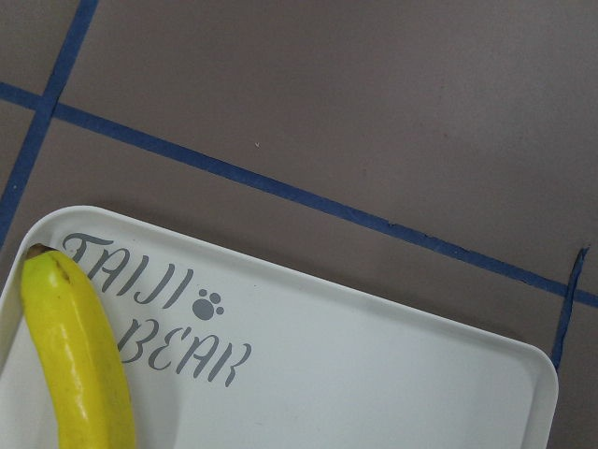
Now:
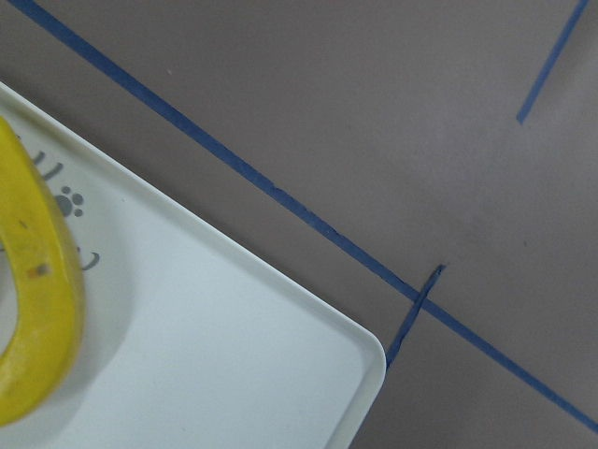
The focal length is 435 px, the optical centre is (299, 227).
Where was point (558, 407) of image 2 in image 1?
out of view
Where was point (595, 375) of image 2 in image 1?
out of view
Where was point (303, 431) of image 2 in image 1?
out of view
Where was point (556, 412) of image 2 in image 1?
out of view
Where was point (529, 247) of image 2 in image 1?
out of view
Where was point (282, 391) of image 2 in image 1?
out of view
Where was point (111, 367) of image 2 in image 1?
out of view
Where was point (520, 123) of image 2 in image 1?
out of view
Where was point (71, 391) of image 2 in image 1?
out of view
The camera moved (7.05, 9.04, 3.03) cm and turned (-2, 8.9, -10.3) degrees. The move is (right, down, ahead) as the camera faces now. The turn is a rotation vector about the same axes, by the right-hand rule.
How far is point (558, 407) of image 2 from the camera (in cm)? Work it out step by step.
Match in image 1: out of view, so can't triangulate
Depth ≈ 43.2 cm
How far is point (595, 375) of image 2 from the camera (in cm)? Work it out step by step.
Match in image 1: out of view, so can't triangulate
Depth ≈ 45.3 cm
